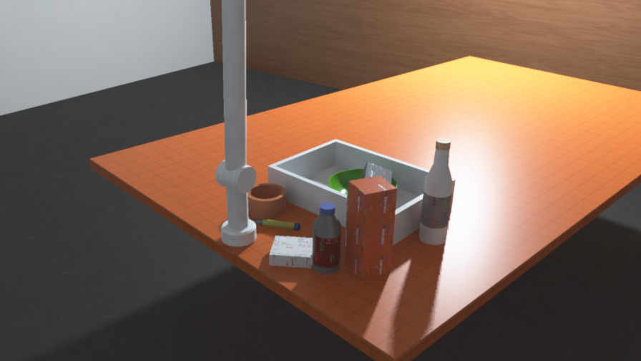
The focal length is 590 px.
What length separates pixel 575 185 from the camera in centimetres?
156.6

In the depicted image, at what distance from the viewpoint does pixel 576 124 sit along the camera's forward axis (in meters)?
2.006

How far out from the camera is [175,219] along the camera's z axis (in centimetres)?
138.2

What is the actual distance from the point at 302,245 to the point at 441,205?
0.305 meters

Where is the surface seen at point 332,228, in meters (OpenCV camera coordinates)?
(0.023, 0.091, 1.128)

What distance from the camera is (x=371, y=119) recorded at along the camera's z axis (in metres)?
2.025

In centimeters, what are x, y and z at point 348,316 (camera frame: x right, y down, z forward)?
(4.9, 24.2, 104.9)

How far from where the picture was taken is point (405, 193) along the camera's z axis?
1495 millimetres

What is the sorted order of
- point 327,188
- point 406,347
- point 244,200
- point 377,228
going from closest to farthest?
point 406,347, point 377,228, point 244,200, point 327,188

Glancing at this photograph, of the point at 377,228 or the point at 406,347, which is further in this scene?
the point at 377,228

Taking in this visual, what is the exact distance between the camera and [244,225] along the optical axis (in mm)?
1252

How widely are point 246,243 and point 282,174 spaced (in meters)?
0.242

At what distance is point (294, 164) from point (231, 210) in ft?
1.064

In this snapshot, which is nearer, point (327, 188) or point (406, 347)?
point (406, 347)

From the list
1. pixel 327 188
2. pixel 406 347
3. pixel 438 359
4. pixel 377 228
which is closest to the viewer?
pixel 406 347

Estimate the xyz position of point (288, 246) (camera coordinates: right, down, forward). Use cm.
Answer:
(-6.6, 13.5, 121.2)

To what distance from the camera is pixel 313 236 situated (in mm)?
1149

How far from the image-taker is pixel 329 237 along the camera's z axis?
113.1 centimetres

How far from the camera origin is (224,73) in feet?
3.683

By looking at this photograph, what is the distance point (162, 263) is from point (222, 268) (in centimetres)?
24.9

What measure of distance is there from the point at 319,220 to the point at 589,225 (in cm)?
196.9

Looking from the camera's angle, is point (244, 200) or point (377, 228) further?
point (244, 200)

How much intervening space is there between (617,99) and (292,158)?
1475mm
